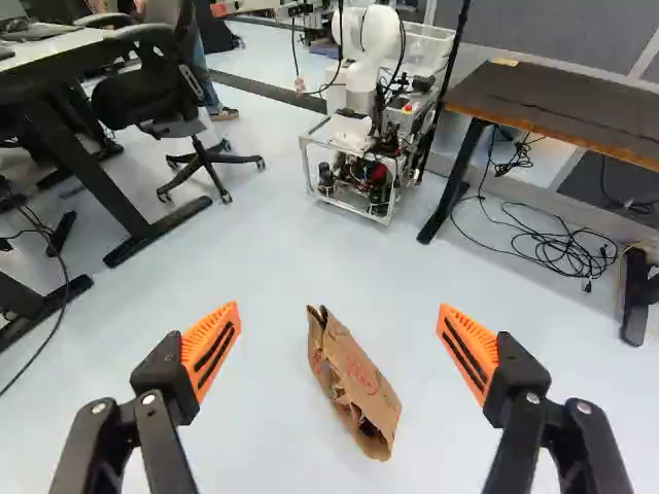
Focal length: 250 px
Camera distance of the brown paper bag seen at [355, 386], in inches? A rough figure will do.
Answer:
Approximately 24 in.
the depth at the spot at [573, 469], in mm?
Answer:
Approximately 87 mm.
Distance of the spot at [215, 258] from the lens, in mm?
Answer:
Approximately 1195 mm.
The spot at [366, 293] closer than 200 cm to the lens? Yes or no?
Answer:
Yes.
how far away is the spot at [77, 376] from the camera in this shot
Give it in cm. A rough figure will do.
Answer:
Approximately 87 cm.
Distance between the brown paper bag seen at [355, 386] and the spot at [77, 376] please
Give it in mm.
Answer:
Approximately 1048 mm.
